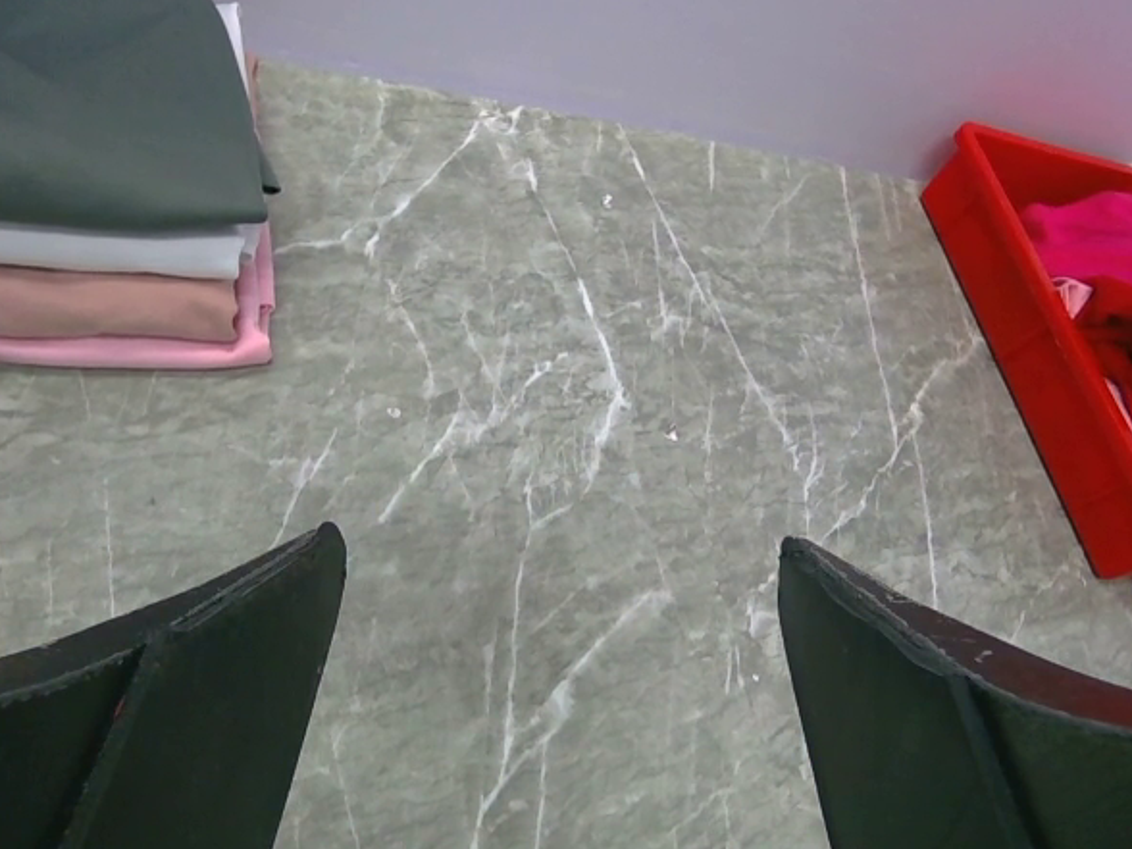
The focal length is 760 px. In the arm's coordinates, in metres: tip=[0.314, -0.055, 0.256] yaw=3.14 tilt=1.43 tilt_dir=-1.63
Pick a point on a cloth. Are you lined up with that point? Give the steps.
Cloth: pixel (20, 303)
Where the gripper would land if lowered vertically: (380, 749)
Error right in the image ≈ -0.188 m
Error up in the image ≈ 0.164 m
Image right, in the arm's axes = (cos(yaw), sin(yaw)) = (cos(3.14), sin(3.14)) = (-1.000, 0.002)
Image up, in the arm's axes = (-sin(yaw), cos(yaw)) = (-0.002, -1.000)
Move = error right × image right + error up × image up = -0.188 × (-1.000, 0.002) + 0.164 × (-0.002, -1.000) = (0.188, -0.164) m
New position = tip + move = (0.314, -0.055) + (0.188, -0.164) = (0.502, -0.219) m
Length of the move = √(0.188² + (-0.164)²) = 0.249 m
Lined up (within 0.02 m)? 0.249 ≥ 0.02, so no
